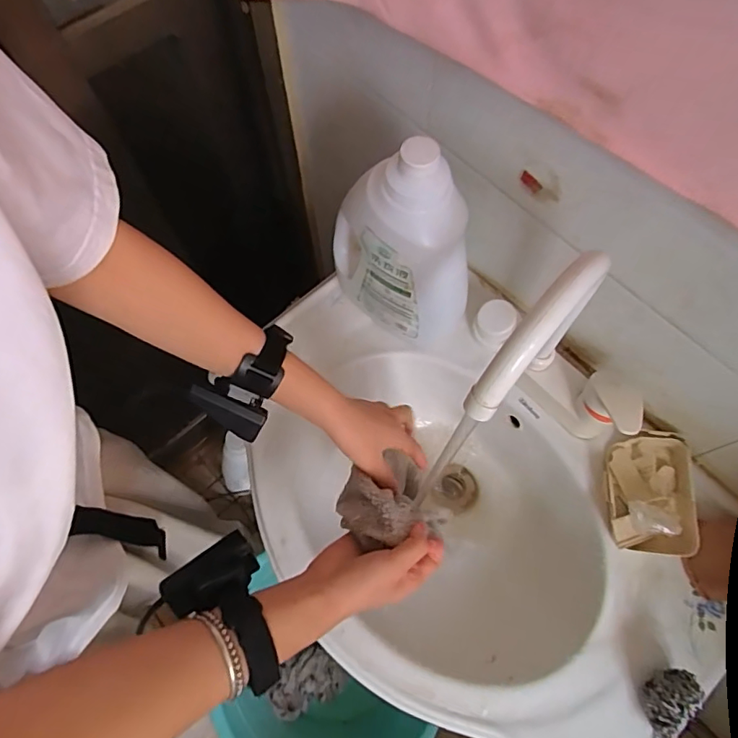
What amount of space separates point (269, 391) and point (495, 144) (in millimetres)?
326

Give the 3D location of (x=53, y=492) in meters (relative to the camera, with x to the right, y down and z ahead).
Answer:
(-0.178, 0.070, 0.284)

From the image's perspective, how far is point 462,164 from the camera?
554 millimetres

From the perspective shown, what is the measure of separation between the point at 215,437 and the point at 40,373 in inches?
42.74

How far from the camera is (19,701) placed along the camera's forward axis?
0.27 meters

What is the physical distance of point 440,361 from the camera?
627mm

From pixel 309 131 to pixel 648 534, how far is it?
2.285 ft

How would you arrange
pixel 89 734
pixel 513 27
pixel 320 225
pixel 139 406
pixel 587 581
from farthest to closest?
pixel 139 406
pixel 320 225
pixel 587 581
pixel 513 27
pixel 89 734

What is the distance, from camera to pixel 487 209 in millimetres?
571

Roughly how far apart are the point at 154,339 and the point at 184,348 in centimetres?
2.2

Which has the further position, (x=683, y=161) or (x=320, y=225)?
(x=320, y=225)

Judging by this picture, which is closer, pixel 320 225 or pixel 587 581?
pixel 587 581

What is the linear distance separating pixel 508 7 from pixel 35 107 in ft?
1.07

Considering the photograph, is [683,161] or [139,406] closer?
[683,161]

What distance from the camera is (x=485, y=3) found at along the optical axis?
38.3 centimetres

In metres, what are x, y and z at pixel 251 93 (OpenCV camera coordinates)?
(-0.166, -0.389, 0.714)

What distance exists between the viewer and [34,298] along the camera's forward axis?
24.9 centimetres

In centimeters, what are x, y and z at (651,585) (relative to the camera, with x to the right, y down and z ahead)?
(29.6, 22.7, 52.9)

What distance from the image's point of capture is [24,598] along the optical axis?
29.1cm

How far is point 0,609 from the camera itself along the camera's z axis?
0.942 ft

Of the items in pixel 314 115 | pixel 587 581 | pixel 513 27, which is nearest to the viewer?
pixel 513 27

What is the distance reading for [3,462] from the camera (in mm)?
267

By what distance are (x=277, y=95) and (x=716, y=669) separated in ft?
2.83
